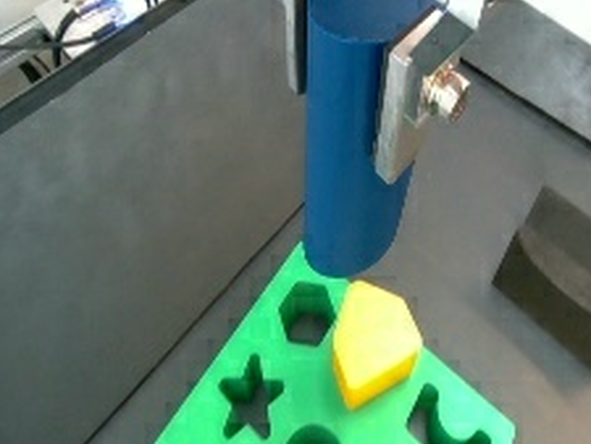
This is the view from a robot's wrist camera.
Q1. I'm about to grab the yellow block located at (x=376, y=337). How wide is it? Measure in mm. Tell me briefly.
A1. The yellow block located at (x=376, y=337) is approximately 66 mm in width.

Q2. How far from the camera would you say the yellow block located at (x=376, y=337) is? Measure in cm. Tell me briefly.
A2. The camera is separated from the yellow block located at (x=376, y=337) by 31.9 cm.

